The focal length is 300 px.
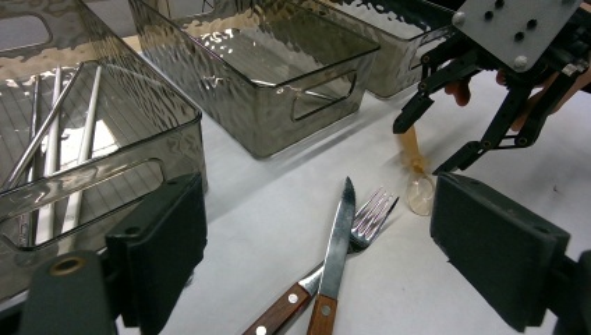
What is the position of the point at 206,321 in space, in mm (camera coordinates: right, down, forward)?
(-53, 93, 181)

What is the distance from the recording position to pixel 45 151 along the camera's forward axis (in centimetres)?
25.4

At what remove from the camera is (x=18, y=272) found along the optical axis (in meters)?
0.169

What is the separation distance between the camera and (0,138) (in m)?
0.261

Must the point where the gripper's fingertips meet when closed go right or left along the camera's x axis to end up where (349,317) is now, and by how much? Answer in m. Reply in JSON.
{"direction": "right", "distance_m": 0.025}

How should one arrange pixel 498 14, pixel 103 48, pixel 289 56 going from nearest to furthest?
pixel 498 14 < pixel 103 48 < pixel 289 56

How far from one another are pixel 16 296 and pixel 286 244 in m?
0.165

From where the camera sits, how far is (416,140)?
1.005 ft

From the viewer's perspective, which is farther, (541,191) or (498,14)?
(541,191)

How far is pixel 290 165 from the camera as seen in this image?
280 millimetres

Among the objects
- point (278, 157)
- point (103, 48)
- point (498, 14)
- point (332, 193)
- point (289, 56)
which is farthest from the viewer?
point (289, 56)

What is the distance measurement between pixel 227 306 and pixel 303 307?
0.155ft

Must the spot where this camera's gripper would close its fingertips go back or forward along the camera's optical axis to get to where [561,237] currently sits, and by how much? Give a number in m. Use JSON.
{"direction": "back", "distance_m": 0.053}

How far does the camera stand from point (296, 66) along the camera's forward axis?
405 mm

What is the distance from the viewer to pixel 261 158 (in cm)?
28.2

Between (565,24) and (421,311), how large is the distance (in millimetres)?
196

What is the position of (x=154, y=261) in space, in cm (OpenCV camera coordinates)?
(-3.1, 2.0, 6.5)

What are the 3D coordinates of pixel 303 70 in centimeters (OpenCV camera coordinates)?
(1.0, -12.8, 39.8)

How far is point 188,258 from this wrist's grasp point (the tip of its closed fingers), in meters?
0.052

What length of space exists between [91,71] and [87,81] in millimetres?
20

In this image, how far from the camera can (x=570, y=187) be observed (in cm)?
30.0

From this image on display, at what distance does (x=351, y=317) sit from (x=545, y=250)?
15.4cm

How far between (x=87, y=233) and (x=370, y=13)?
492mm

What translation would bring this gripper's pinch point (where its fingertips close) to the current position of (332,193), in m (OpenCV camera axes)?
(0.022, 0.015, 0.149)

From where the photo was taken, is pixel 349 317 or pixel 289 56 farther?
pixel 289 56

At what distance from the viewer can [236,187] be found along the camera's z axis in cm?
25.6

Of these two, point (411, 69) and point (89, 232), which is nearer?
point (89, 232)
